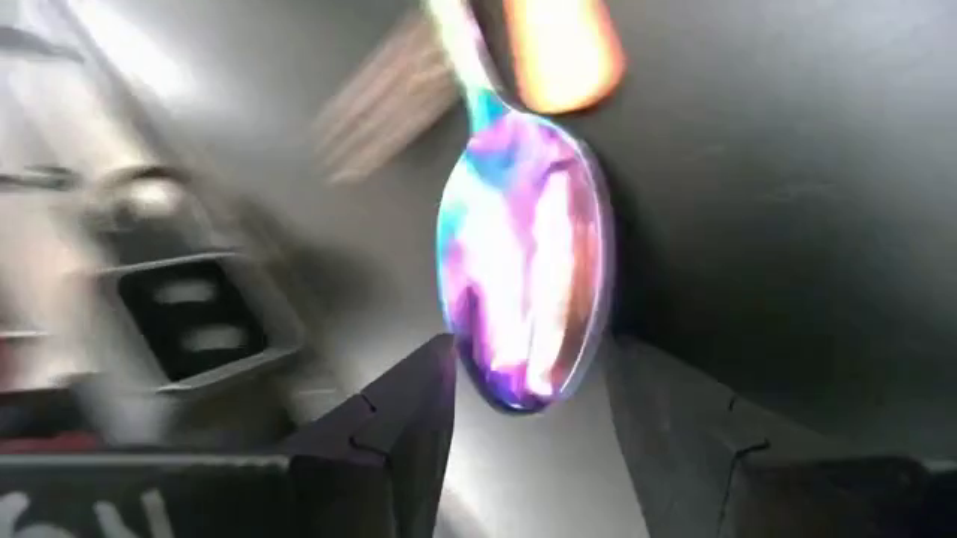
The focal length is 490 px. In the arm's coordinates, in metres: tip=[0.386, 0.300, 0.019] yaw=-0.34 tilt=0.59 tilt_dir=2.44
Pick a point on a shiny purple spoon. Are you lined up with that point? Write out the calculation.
Shiny purple spoon: at (527, 284)
Spot straight below the gripper: (532, 351)
Gap right in the image ≈ 0.002 m
Gap up in the image ≈ 0.016 m
Image right, in the arm's axes = (cos(yaw), sin(yaw)) = (cos(-0.34), sin(-0.34)) = (0.943, -0.333)
Image up, in the arm's axes = (-sin(yaw), cos(yaw)) = (0.333, 0.943)
Move = gap right × image right + gap up × image up = 0.002 × (0.943, -0.333) + 0.016 × (0.333, 0.943) = (0.007, 0.014) m
Target = tip + move = (0.386, 0.300) + (0.007, 0.014) = (0.393, 0.314) m
Distance to move = √(0.007² + 0.014²) = 0.016 m
Lined up (within 0.02 m)? 0.016 < 0.02, so yes
